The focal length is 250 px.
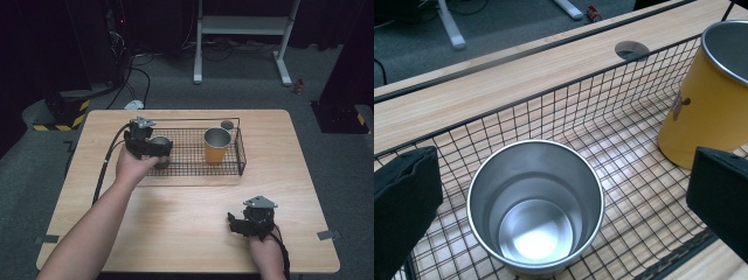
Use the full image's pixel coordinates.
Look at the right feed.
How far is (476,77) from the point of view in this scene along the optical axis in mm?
320

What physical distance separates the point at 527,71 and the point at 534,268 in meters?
0.261

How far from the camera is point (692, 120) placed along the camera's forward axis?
21.6 centimetres

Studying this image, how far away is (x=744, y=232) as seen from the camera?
0.232 feet

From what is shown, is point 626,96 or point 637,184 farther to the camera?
point 626,96

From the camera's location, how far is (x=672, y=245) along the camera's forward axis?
8.68 inches

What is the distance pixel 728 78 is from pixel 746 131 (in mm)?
49

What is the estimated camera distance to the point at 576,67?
34.5cm

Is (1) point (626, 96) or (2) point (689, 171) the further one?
(1) point (626, 96)

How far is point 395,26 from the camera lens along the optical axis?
1446 millimetres

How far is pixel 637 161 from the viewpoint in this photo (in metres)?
0.264

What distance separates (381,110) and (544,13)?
5.044ft

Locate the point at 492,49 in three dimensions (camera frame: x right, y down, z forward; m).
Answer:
(-0.377, -0.498, 1.359)

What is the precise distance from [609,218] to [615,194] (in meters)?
0.024

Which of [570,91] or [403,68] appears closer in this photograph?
[570,91]

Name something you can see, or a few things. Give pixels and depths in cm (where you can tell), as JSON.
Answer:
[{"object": "yellow cup", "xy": [727, 98], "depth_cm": 18.2}, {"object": "wire basket", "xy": [619, 76]}, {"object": "steel cup", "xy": [535, 204], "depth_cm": 22.1}]

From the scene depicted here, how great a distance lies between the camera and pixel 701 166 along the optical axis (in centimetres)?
8.2

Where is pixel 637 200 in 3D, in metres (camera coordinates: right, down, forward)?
(0.070, 0.055, 0.239)
